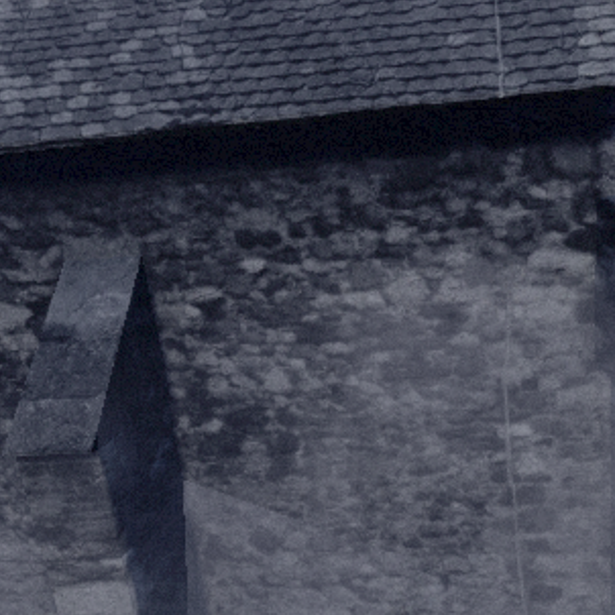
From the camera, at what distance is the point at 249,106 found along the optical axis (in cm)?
465

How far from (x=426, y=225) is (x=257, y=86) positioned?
1.56 metres

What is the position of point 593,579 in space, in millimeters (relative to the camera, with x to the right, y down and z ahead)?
(2522, 2395, 5297)

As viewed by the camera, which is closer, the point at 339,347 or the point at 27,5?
the point at 339,347

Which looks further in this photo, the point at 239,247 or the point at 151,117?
the point at 239,247

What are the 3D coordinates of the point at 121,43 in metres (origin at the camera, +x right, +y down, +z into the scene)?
(-1.34, -1.97, 5.31)

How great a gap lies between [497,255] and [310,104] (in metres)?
1.76

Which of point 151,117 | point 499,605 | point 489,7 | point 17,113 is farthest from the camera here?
point 499,605

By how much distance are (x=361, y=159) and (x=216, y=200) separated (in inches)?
47.3

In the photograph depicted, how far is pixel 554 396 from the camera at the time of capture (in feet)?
16.5

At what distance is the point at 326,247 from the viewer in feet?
17.1

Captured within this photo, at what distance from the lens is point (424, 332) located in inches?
204

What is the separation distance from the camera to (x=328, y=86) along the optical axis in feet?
14.9

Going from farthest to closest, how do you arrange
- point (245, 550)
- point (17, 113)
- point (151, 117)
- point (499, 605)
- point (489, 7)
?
1. point (245, 550)
2. point (499, 605)
3. point (17, 113)
4. point (151, 117)
5. point (489, 7)

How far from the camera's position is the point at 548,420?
5.08 meters

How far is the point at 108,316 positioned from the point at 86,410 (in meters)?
0.78

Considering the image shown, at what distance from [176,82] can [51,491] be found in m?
3.09

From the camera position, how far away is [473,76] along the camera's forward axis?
4236 millimetres

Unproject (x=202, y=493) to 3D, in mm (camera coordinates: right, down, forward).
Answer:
(-896, 1699, 6055)

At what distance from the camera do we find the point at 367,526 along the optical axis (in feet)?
18.8

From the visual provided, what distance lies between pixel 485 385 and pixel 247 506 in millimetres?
2434

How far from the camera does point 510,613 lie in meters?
5.58

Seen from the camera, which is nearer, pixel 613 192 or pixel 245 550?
pixel 613 192
